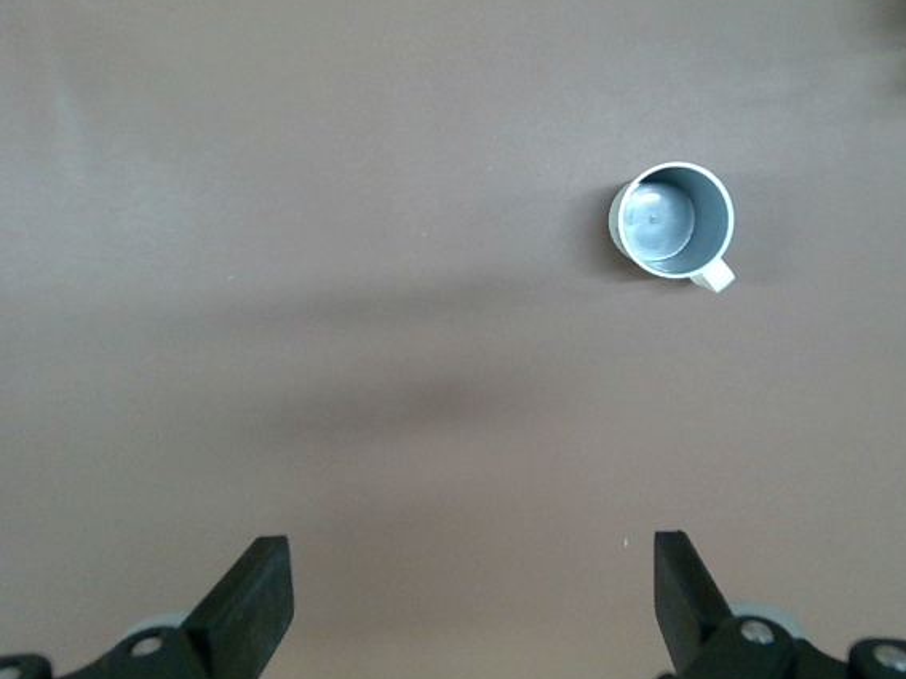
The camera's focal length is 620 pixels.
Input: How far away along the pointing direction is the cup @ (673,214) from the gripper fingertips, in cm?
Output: 37.9 cm
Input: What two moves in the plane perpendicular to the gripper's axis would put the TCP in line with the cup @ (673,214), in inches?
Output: 5.9 in to the right / 4.1 in up
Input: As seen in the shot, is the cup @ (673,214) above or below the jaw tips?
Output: above
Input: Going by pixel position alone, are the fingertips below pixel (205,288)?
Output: yes
